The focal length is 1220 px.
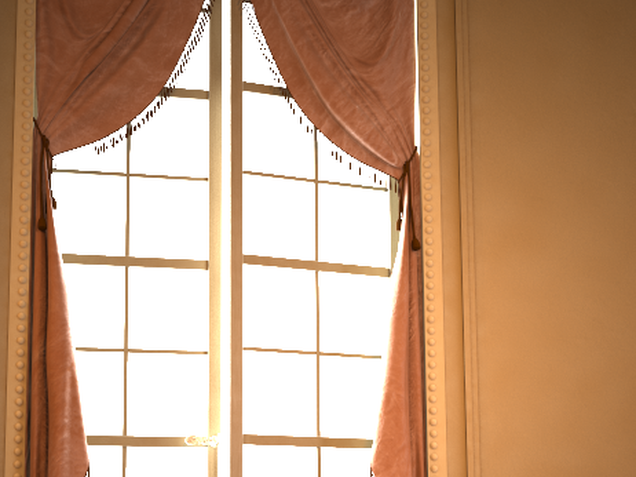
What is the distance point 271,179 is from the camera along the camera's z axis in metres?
4.34

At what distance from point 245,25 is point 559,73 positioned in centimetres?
111

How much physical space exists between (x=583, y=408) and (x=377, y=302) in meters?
0.83

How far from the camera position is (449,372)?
13.4 feet

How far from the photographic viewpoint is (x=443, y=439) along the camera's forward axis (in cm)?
402

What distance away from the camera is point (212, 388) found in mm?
4164

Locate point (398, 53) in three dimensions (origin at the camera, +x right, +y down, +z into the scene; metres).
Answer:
(0.28, -0.64, 4.39)

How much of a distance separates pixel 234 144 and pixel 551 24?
3.88ft

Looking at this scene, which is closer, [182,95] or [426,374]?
[426,374]

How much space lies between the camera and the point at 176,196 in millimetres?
4345

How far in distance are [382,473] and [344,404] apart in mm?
388

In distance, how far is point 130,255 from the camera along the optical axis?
4251 mm

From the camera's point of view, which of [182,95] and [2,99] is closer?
[2,99]

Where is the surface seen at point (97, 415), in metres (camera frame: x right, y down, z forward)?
(-0.75, 0.59, 4.08)

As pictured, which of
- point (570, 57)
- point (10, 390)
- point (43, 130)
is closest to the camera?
point (10, 390)

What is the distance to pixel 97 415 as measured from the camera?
13.4 ft

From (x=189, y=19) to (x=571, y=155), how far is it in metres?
1.39

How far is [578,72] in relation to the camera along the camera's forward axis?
434cm

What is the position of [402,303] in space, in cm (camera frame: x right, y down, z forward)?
(28, 22, 406)

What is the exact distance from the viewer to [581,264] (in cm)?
415

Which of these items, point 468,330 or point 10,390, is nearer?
point 10,390

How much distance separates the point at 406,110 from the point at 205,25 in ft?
2.47

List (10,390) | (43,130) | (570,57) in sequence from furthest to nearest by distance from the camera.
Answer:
(570,57) → (43,130) → (10,390)
